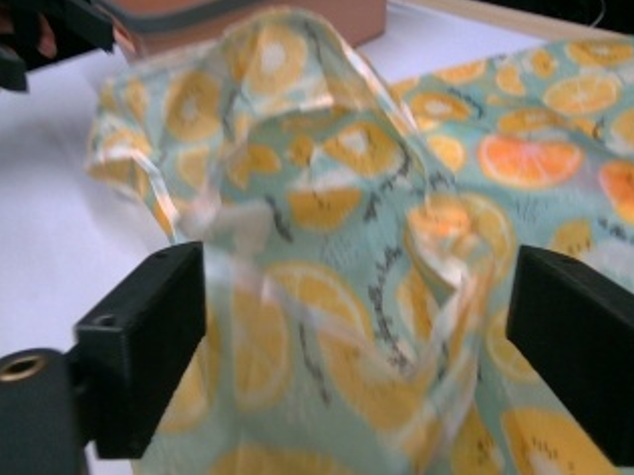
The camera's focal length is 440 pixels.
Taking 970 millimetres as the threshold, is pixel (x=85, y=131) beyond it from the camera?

no

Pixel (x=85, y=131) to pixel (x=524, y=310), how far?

406 millimetres

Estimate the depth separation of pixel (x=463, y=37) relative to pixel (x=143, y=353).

338 millimetres

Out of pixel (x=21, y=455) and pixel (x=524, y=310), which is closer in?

pixel (x=21, y=455)

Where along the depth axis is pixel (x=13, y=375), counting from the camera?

63 millimetres

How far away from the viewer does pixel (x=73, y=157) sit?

365 millimetres

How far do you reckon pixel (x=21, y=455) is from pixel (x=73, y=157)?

371 millimetres

